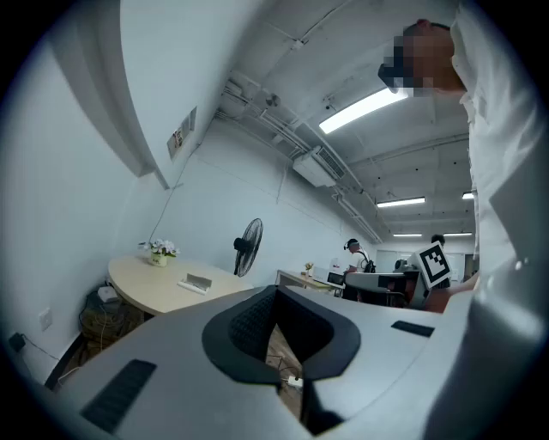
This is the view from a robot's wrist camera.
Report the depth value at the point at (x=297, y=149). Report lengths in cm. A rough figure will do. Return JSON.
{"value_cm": 259}

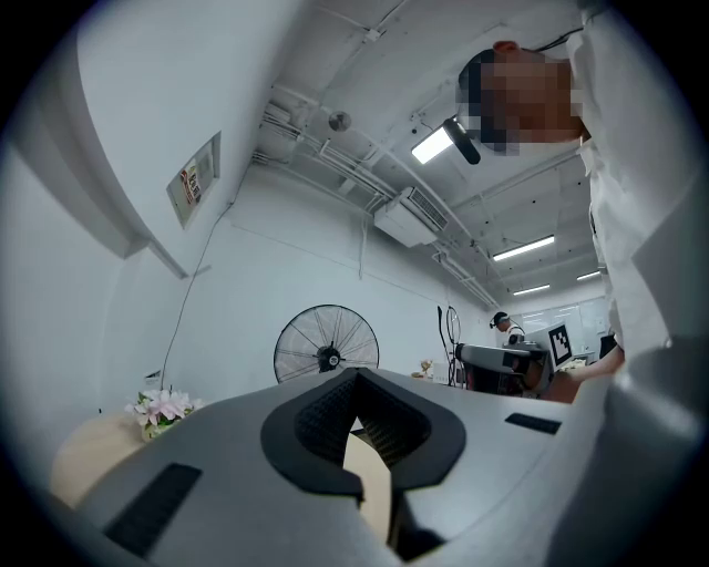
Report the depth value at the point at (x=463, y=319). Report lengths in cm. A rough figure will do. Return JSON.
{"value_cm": 422}

